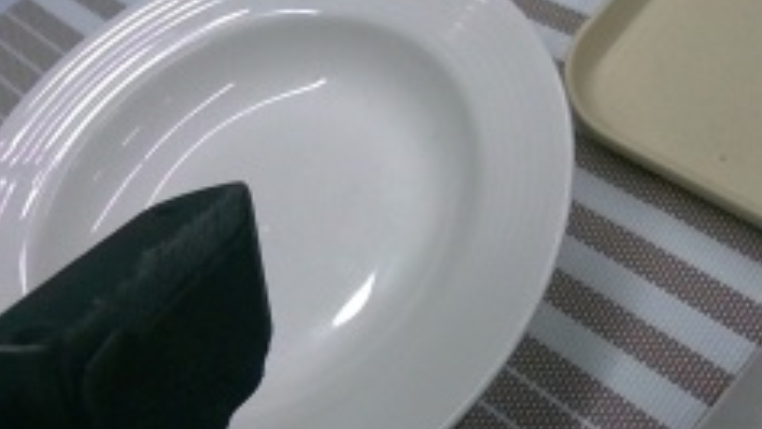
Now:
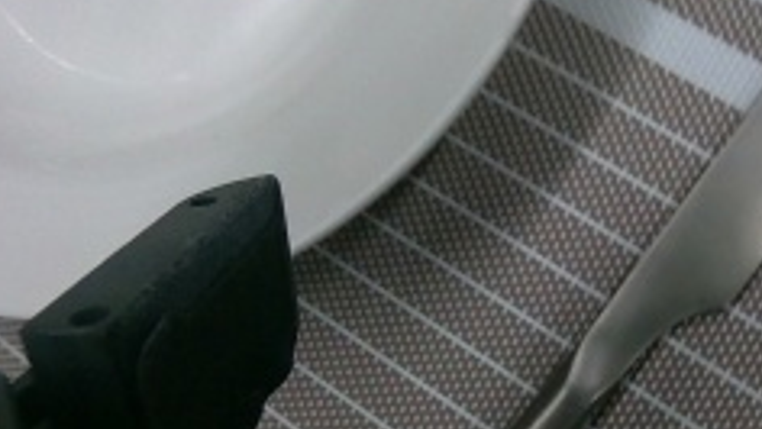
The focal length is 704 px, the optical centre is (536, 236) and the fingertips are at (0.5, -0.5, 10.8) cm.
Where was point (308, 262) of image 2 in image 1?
out of view
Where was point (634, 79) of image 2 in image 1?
[600, 404]
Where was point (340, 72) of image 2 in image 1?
[376, 381]
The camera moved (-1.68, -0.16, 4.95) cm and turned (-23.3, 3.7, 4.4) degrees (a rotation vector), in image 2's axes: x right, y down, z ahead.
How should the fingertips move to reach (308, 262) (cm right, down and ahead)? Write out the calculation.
In image 1: out of view, so can't triangulate
Depth by eye ≈ 16.9 cm
Right of the camera = (x - centre x) × depth / focal length = (308 - 536) × 16.9 / 704 = -5.5 cm
Down from the camera = (y - centre y) × depth / focal length = (262 - 236) × 16.9 / 704 = 0.6 cm
From the fingertips = (right, down, depth) - fingertips = (-5.5, 0.6, 16.9) - (0.5, -0.5, 10.8) = (-6.0, 1.1, 6.1) cm
Would the fingertips close on that exact spot? no
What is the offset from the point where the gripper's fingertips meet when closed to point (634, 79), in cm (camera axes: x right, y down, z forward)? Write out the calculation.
In image 1: (600, 404)
Lens distortion: small
Corrected for the turn = (600, 404) rotated by (23.3, -3.7, -4.4) degrees = (555, 110)
Disparity in x = 555 - 634 = -79 px
Pixels from centre = 555 - 536 = 19 px
Depth = (focal length × move right - pixels from centre × move ahead) / disparity = (704 × (-1.68) - 19 × 4.95) / (-79) = (-1182.72 - 94.05) / (-79) = -1276.77 / (-79) = 16.2 cm
Right of the camera = (x - centre x) × depth / focal length = (634 - 536) × 16.2 / 704 = 2.3 cm
Down from the camera = (y - centre y) × depth / focal length = (79 - 236) × 16.2 / 704 = -3.6 cm
From the fingertips = (right, down, depth) - fingertips = (2.3, -3.6, 16.2) - (0.5, -0.5, 10.8) = (1.8, -3.1, 5.4) cm
Would the fingertips close on that exact spot? no
